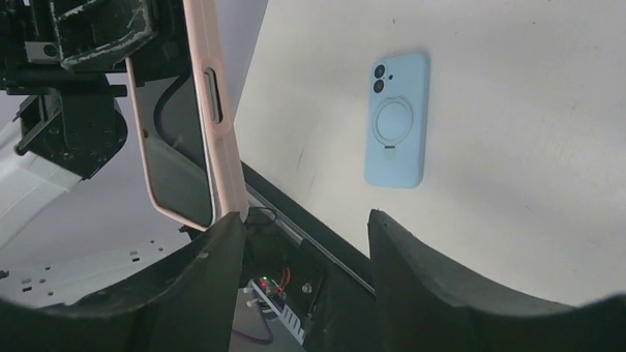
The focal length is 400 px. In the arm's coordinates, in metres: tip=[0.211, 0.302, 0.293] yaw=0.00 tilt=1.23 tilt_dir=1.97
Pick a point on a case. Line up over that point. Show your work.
Case: pixel (396, 120)
Where the gripper would land: (559, 229)
Offset right in the image ≈ -0.149 m
Offset up in the image ≈ 0.125 m
Image right, in the arm's axes = (cos(yaw), sin(yaw)) = (cos(0.00), sin(0.00)) = (1.000, 0.000)
Image up, in the arm's axes = (-sin(yaw), cos(yaw)) = (0.000, 1.000)
Move = offset right × image right + offset up × image up = -0.149 × (1.000, 0.000) + 0.125 × (0.000, 1.000) = (-0.149, 0.125) m
Target = tip + move = (0.211, 0.302) + (-0.149, 0.125) = (0.062, 0.427) m
Distance to move = √((-0.149)² + 0.125²) = 0.194 m
Lined up to begin with (within 0.02 m)? 0.194 ≥ 0.02, so no
